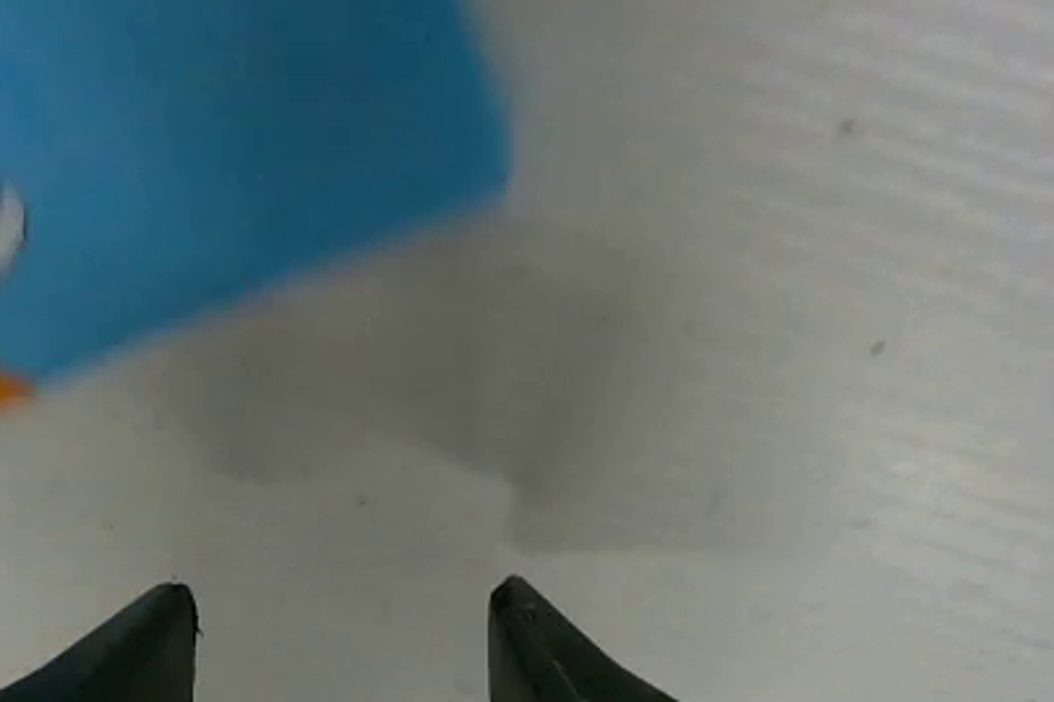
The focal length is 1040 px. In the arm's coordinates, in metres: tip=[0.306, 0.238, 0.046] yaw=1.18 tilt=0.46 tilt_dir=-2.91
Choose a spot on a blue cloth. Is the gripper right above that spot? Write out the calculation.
Blue cloth: at (170, 66)
Going straight down, the gripper lands at: (370, 543)
Gap right in the image ≈ -0.024 m
Gap up in the image ≈ 0.071 m
Image right, in the arm's axes = (cos(yaw), sin(yaw)) = (cos(1.18), sin(1.18)) = (0.381, 0.925)
Image up, in the arm's axes = (-sin(yaw), cos(yaw)) = (-0.925, 0.381)
Move = gap right × image right + gap up × image up = -0.024 × (0.381, 0.925) + 0.071 × (-0.925, 0.381) = (-0.075, 0.005) m
Target = tip + move = (0.306, 0.238) + (-0.075, 0.005) = (0.231, 0.243) m
Length of the move = √((-0.075)² + 0.005²) = 0.075 m
Lined up (within 0.02 m)? 0.075 ≥ 0.02, so no
